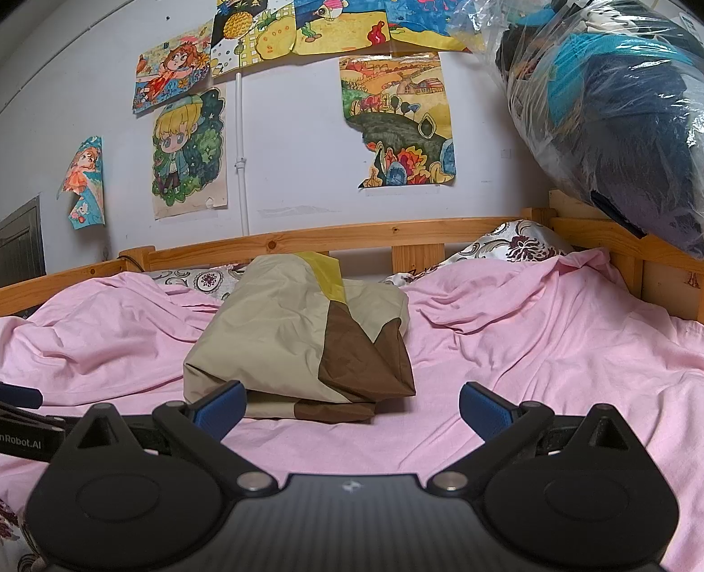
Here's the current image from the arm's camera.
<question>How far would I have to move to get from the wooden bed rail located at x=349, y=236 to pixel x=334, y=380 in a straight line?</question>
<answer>Roughly 44.7 cm.</answer>
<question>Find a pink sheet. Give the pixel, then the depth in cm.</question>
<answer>x=552, y=351, 33.5 cm</answer>
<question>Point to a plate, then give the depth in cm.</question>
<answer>I don't see a plate.</answer>
